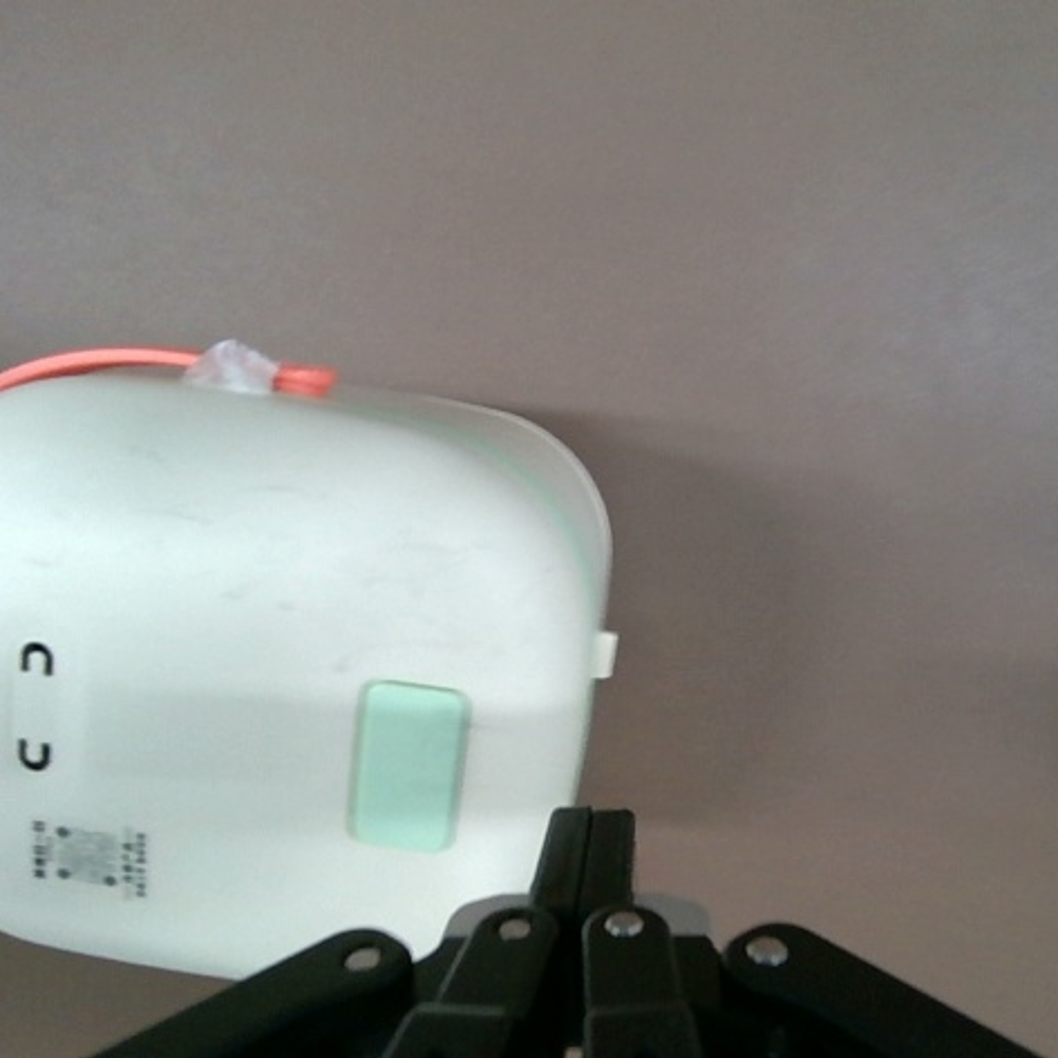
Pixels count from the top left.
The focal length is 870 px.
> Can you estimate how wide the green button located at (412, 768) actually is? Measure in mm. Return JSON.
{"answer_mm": 26}
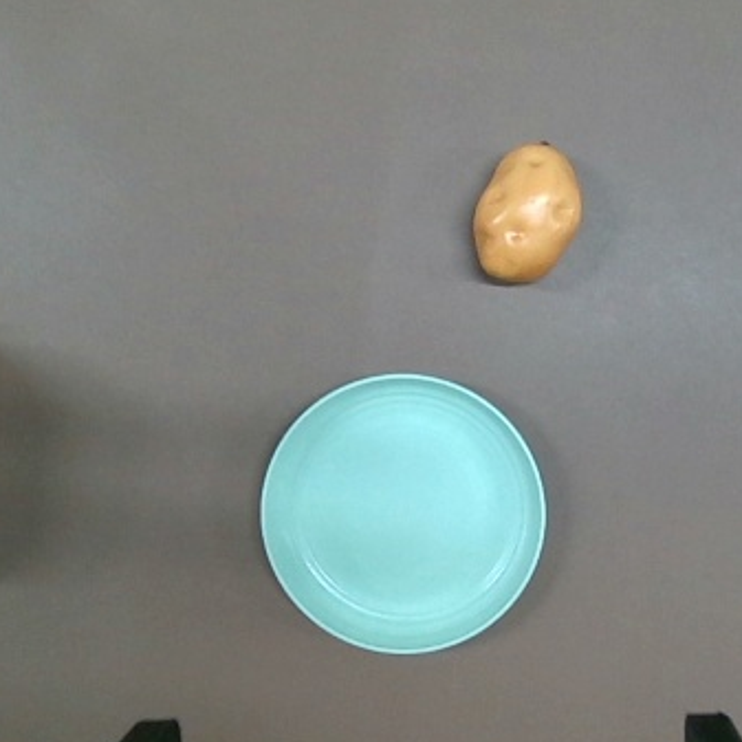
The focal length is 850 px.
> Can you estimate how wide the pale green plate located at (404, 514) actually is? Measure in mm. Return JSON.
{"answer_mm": 200}
